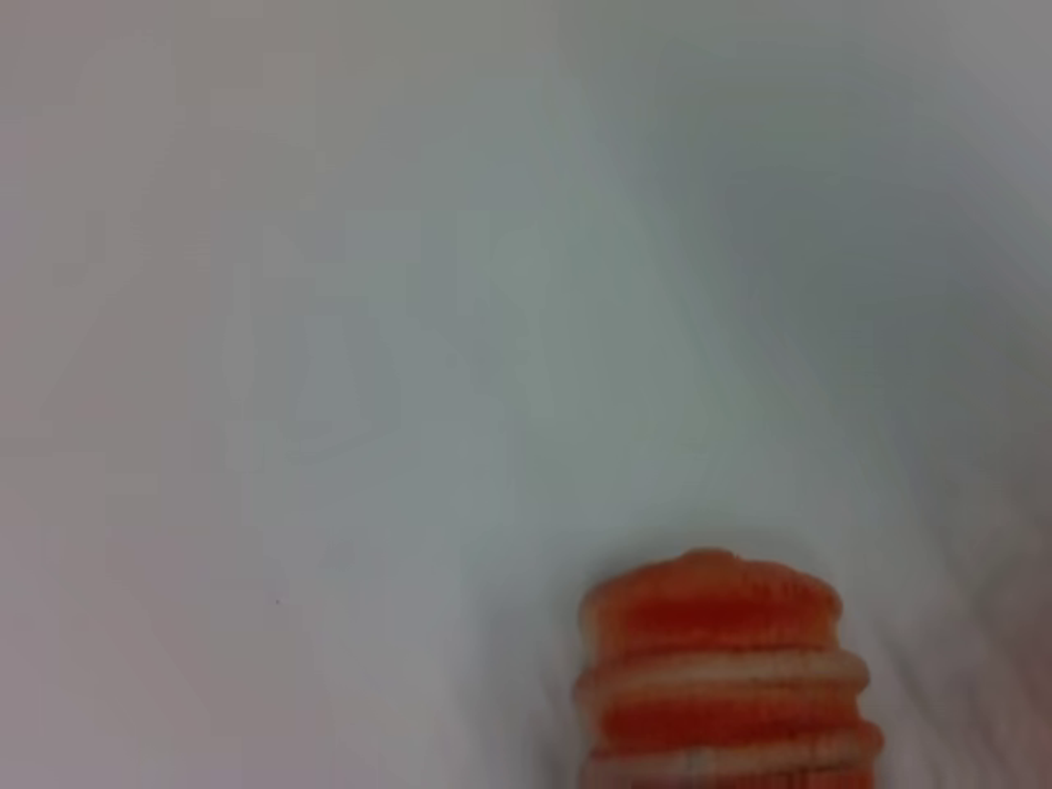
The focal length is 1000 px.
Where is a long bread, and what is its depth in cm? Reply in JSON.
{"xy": [724, 692], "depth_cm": 18.6}
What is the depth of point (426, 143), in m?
0.268
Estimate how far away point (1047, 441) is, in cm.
26.3
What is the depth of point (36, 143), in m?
0.251
